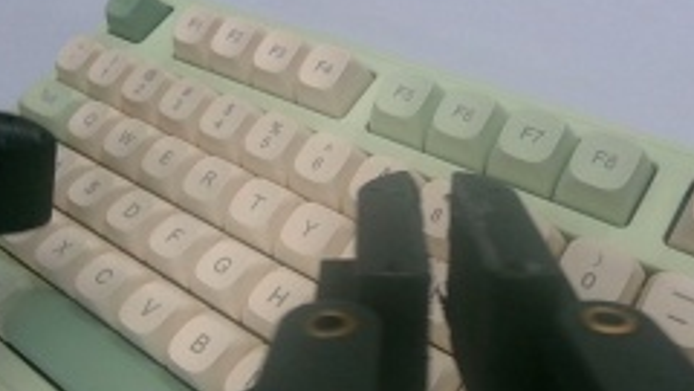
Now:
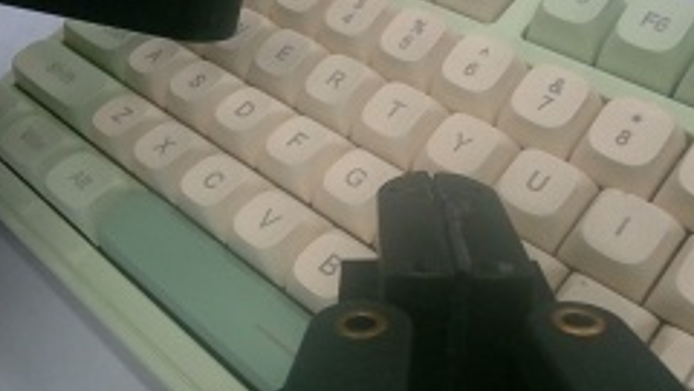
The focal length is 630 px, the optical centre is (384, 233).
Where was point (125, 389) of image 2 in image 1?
out of view
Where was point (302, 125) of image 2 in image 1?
[180, 222]
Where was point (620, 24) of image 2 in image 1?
[436, 117]
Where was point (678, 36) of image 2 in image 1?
[480, 124]
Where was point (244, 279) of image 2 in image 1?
[130, 362]
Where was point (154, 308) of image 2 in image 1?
out of view
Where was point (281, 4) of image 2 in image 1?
[164, 114]
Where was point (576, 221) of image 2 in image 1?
hidden
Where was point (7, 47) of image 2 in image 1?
out of view
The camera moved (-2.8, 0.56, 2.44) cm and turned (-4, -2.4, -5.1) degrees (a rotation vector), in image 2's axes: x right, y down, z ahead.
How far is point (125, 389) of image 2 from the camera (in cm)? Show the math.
In image 1: out of view, so can't triangulate
Estimated depth ≈ 15.2 cm
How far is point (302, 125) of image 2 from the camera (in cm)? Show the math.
In image 1: (180, 222)
Lens distortion: small
With the camera's turn undone = (180, 222) rotated by (4, 2.4, 5.1) degrees = (212, 162)
Parallax in x = 212 - 302 = -90 px
Pixels from centre = 212 - 384 = -172 px
Depth = (focal length * move right - pixels from centre * move ahead) / parallax = (630 * (-2.8) - (-172) * 2.44) / (-90) = (-1764 - (-419.68)) / (-90) = -1344.32 / (-90) = 14.9 cm
